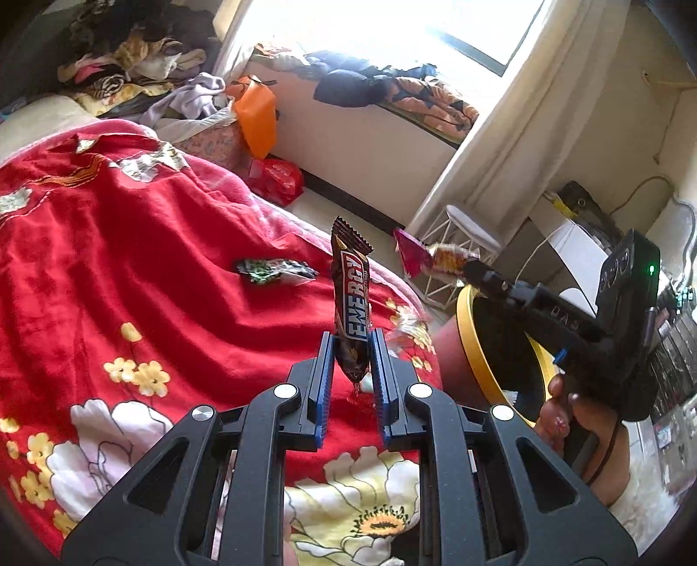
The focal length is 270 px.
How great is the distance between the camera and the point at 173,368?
15.4 centimetres

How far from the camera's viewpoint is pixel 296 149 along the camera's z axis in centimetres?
145.7

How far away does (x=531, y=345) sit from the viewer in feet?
1.350

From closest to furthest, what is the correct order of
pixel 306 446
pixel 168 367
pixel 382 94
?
pixel 306 446 → pixel 168 367 → pixel 382 94

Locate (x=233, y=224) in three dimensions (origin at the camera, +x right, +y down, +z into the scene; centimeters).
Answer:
(-11.8, -5.5, 25.5)

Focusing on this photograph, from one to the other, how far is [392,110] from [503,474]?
1.468m

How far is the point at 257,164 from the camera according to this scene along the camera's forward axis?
1.273 meters

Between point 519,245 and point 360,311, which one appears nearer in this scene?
point 360,311

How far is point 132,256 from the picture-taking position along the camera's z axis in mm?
185

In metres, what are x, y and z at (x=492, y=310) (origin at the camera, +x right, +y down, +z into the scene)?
(0.259, 0.060, 0.431)

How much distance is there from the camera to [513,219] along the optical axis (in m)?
1.189

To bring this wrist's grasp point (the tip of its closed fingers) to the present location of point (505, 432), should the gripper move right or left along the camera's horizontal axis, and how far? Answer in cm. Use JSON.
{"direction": "right", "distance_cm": 4.1}

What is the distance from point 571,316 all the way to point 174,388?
25.2 centimetres

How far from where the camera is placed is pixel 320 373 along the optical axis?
0.088m

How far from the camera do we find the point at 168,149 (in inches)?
13.46

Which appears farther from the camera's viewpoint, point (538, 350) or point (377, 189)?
point (377, 189)

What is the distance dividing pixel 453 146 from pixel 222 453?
145.7 cm

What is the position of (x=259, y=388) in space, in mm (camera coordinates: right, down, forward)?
(-64, 80, 174)

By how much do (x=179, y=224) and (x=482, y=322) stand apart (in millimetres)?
485

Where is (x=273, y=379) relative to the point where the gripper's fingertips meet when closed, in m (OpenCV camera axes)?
(-0.055, 0.040, 0.051)

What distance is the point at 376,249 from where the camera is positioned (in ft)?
4.596

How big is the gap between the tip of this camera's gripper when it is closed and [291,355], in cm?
9.9

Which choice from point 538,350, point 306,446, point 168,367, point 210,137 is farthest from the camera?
point 210,137

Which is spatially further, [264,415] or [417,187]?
[417,187]

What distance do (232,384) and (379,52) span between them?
1742mm

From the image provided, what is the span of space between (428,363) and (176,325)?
263mm

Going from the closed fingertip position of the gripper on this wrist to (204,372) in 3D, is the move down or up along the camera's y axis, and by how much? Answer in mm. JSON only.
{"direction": "down", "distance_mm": 34}
